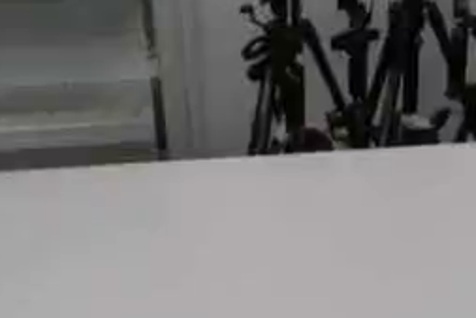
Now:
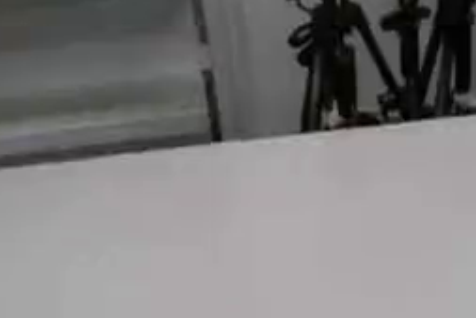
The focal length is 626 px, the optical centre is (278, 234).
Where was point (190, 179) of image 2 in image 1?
[126, 200]
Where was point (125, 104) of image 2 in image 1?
[73, 107]
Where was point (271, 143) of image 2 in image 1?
[210, 166]
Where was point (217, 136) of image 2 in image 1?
[162, 144]
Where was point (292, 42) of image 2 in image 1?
[244, 54]
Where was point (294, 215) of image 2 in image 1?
[221, 245]
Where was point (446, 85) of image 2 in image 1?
[393, 106]
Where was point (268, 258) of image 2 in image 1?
[190, 291]
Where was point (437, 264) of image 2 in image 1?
[350, 305]
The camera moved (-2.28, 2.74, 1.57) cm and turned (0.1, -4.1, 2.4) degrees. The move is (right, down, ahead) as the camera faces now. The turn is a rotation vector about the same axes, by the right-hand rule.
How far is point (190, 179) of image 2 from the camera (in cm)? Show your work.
In image 1: (126, 200)
Lens distortion: small
With the camera's turn undone = (126, 200) rotated by (-0.1, 4.1, -2.4) degrees = (171, 207)
Disparity in y = 207 − 179 = 28 px
Pixels from centre = 207 − 234 = -27 px
Depth = (focal length × move down − pixels from centre × move ahead) ÷ disparity = (626 × 2.74 − (-27) × 1.57) ÷ 28 = (1715.24 − (-42.39)) ÷ 28 = 1757.63 ÷ 28 = 62.8 cm
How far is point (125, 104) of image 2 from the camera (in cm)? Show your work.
In image 1: (73, 107)
Lens distortion: small
With the camera's turn undone = (73, 107) rotated by (-0.1, 4.1, -2.4) degrees = (117, 118)
Disparity in y = 118 − 104 = 14 px
Pixels from centre = 118 − 234 = -116 px
Depth = (focal length × move down − pixels from centre × move ahead) ÷ disparity = (626 × 2.74 − (-116) × 1.57) ÷ 14 = (1715.24 − (-182.12)) ÷ 14 = 1897.36 ÷ 14 = 135.5 cm
